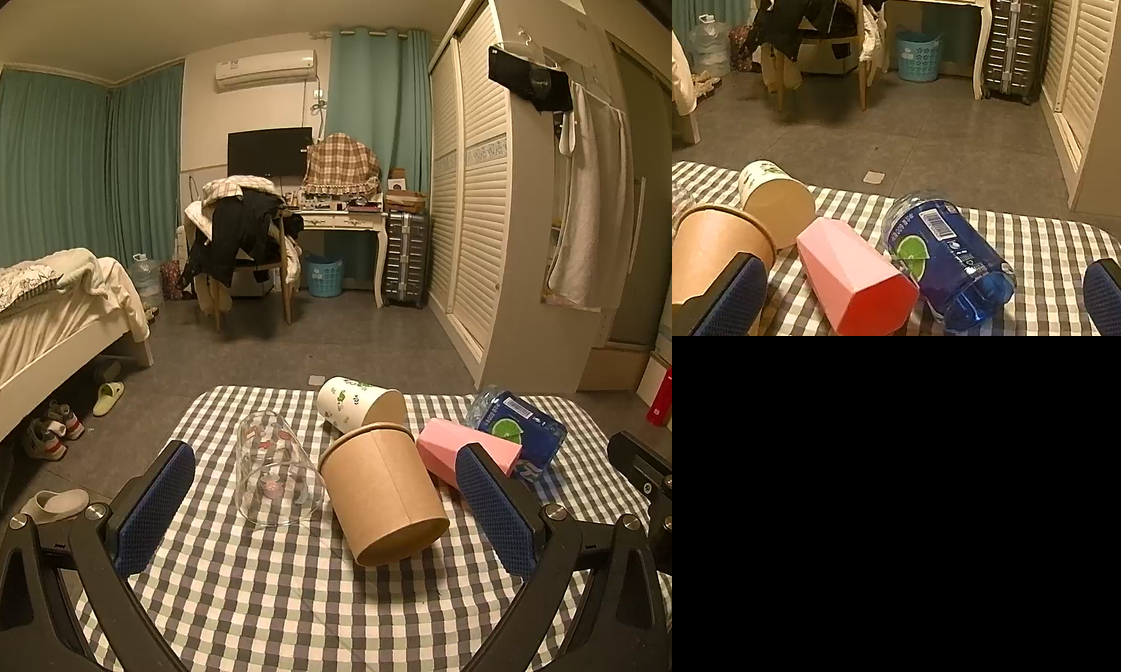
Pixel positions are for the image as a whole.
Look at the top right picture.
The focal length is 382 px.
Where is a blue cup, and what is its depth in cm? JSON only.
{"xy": [952, 265], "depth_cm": 24.9}
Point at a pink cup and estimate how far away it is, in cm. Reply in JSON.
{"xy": [853, 284], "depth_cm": 22.7}
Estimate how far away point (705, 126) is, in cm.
170.4
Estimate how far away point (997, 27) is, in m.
2.099
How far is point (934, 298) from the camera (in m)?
0.246
